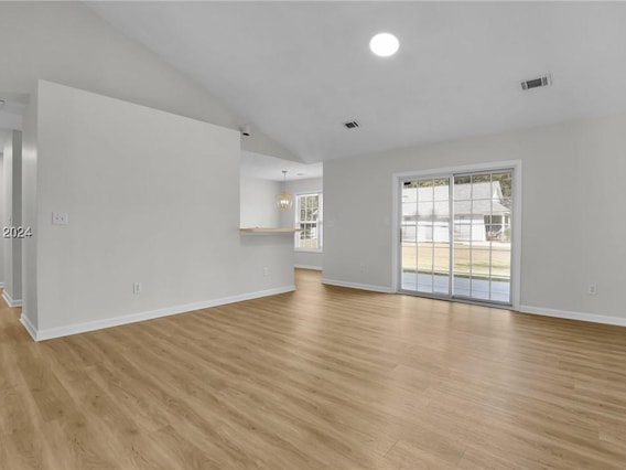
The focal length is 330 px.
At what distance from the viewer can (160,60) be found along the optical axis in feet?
14.3

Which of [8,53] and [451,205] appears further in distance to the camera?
[451,205]

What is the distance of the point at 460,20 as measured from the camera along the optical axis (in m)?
3.21

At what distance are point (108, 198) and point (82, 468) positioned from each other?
2867 mm

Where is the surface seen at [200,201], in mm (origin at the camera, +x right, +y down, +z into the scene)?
(-1552, -458, 4429)

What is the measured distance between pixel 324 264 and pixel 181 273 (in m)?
3.21

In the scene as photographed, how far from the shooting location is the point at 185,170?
426 centimetres

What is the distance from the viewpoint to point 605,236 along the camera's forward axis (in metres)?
4.07

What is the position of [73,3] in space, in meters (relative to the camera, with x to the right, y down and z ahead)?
(-2.72, -2.61, 3.61)

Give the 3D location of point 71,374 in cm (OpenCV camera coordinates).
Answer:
(-182, 105, 239)

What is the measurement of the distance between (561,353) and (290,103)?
4.38 meters

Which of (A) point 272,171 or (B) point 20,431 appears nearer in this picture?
(B) point 20,431

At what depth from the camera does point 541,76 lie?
3.67m

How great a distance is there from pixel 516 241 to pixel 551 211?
55cm

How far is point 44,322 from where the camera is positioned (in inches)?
123

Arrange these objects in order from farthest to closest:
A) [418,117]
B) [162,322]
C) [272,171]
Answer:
[272,171]
[418,117]
[162,322]

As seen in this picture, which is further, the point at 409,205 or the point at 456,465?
the point at 409,205

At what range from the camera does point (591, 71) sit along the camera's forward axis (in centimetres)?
352

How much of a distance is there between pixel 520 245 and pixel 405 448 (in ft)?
12.7

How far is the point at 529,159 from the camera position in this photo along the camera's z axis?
4.54 metres

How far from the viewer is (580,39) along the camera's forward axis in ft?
10.4

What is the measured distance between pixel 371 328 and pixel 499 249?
249 cm

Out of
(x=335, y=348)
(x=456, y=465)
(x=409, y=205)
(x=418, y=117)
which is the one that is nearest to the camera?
(x=456, y=465)
